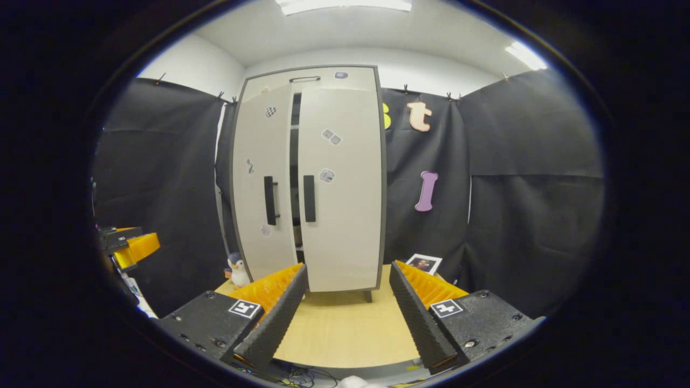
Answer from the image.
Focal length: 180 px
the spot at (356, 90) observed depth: 0.458 m.
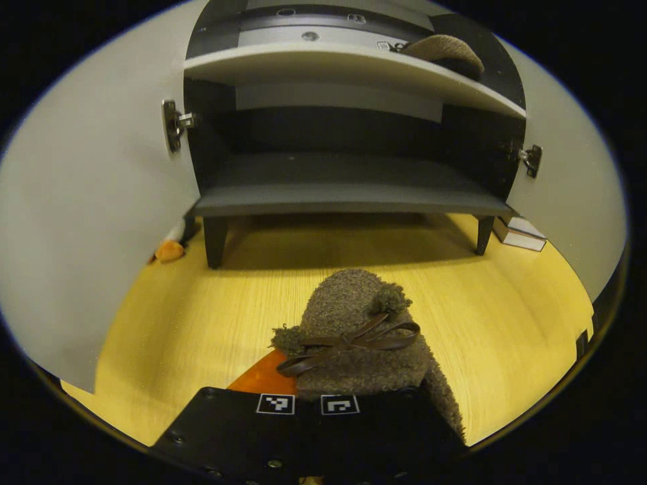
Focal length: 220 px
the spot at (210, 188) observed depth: 0.217 m.
